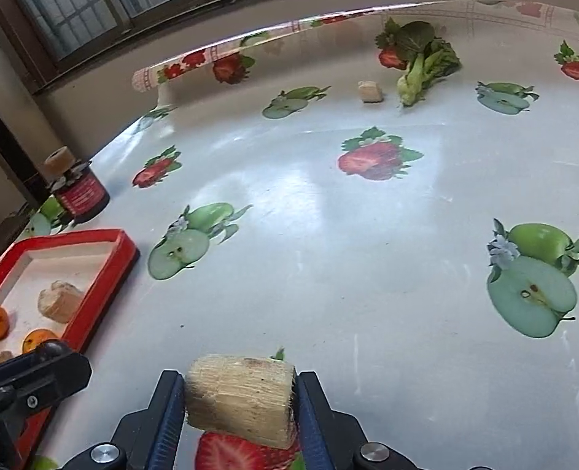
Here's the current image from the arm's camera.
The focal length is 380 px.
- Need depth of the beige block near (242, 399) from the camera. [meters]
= 0.107
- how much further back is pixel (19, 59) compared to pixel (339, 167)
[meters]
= 1.217
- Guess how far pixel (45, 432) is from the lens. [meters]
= 0.199
